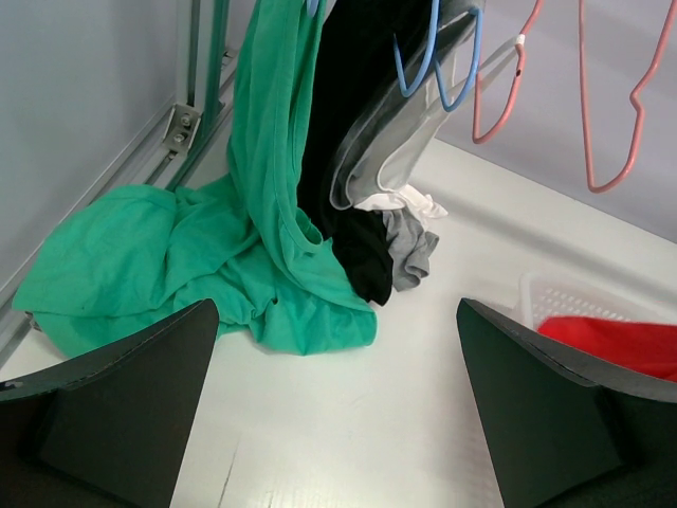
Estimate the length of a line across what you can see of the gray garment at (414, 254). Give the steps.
Actual size: about 9.9 cm
Opposite edges: (407, 209), (419, 283)
Apparent size = sqrt((419 - 407)^2 + (283 - 209)^2) = 75 px
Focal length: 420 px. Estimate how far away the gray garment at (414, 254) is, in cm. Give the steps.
Distance from the camera = focal length * actual size / apparent size = 420 * 9.9 / 75 = 55.4 cm
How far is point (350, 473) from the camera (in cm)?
38.9
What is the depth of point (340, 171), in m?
0.432
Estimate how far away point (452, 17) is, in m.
0.254
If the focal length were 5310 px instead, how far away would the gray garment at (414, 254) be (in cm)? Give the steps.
Distance from the camera = focal length * actual size / apparent size = 5310 * 9.9 / 75 = 700.9 cm
